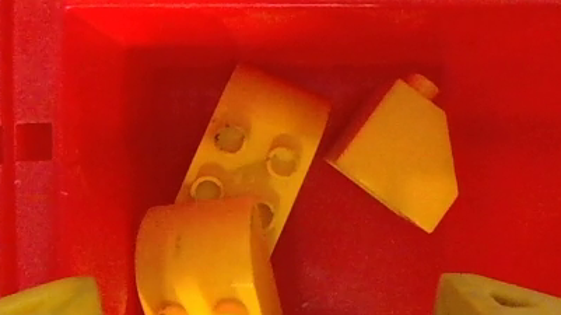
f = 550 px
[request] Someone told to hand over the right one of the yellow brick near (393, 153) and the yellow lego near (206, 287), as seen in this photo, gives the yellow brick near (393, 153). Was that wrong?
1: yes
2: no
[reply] 2
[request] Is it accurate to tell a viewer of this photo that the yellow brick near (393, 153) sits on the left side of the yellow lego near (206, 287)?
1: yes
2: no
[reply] 2
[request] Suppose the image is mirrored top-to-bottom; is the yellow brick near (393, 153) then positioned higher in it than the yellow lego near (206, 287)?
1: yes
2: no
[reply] 2
